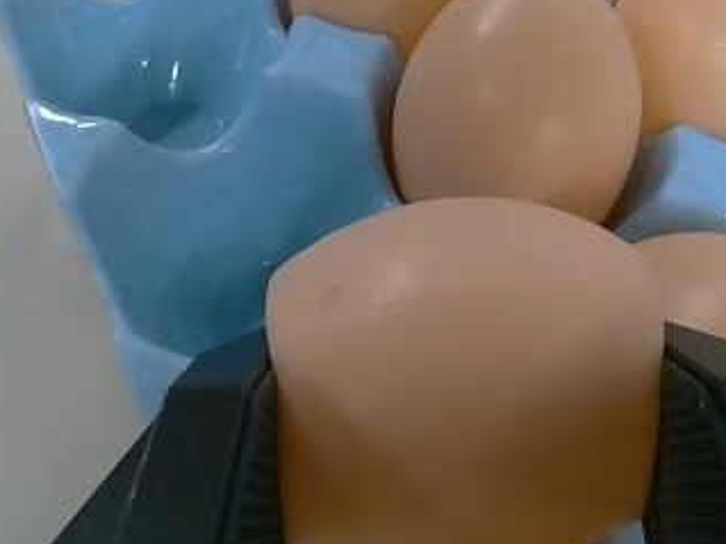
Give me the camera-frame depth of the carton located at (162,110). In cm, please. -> 17.9 centimetres
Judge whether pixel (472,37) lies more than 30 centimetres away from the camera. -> no
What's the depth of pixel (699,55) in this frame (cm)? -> 15.1 centimetres
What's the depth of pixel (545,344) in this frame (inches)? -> 3.1 inches
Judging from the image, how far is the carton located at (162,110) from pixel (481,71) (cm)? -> 7.2 centimetres
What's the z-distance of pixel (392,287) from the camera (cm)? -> 8.0 centimetres
